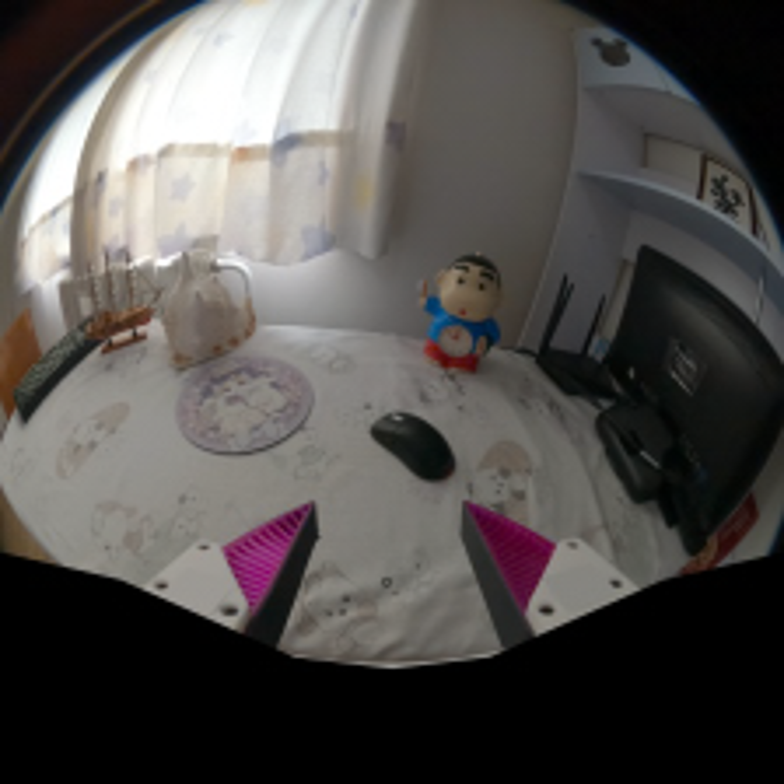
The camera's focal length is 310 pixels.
Question: What's the actual width across the mouse? Roughly is fine.
Answer: 6 centimetres

Question: What is the longest dimension of the mouse? Roughly is fine.
Answer: 12 centimetres

